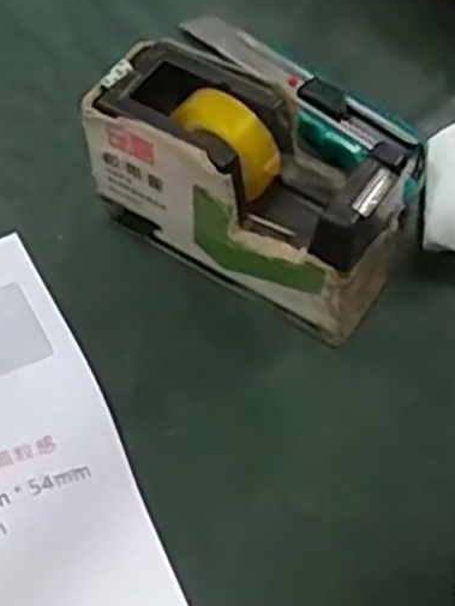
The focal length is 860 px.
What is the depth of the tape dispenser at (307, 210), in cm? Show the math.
Endpoints: (92, 86), (399, 263)
True size: about 15.7 cm
Size in the image = sqrt((399 - 92)^2 + (263 - 86)^2) = 354 px
Depth = focal length * true size / size in the image = 860 * 15.7 / 354 = 38.1 cm
